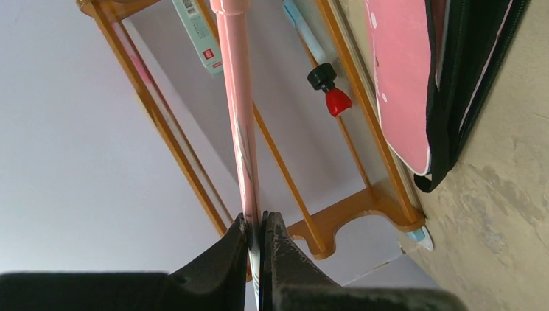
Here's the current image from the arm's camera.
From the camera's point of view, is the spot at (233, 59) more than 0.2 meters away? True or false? false
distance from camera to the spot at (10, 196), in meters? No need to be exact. 0.58 meters
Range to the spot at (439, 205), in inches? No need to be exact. 15 inches
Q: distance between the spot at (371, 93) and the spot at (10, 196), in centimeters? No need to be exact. 65 centimeters
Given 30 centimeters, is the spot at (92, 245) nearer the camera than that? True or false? false
